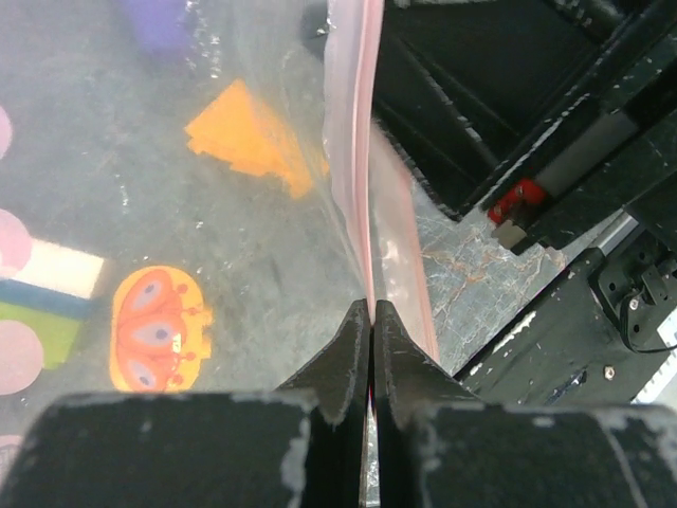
Measured from the camera, the spot at pixel (652, 207) is 108 millimeters away.
From the lens, the spot at pixel (489, 139) is about 122 millimeters away.
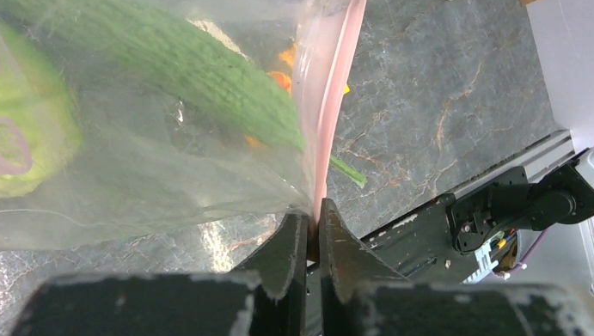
Measured from the camera, the spot at pixel (425, 157) is 463 millimeters away.
From the lens, the spot at pixel (441, 95) is about 489 millimeters away.
